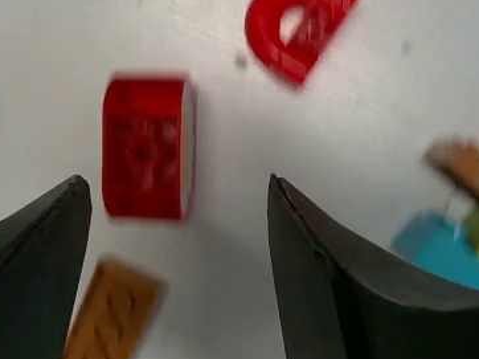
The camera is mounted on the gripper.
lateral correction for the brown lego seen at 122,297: 30 mm left.
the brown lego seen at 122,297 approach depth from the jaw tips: 11 mm.
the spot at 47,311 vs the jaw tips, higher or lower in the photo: Lower.
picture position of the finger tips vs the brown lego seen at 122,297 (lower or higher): Higher.
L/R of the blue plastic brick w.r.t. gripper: Right.
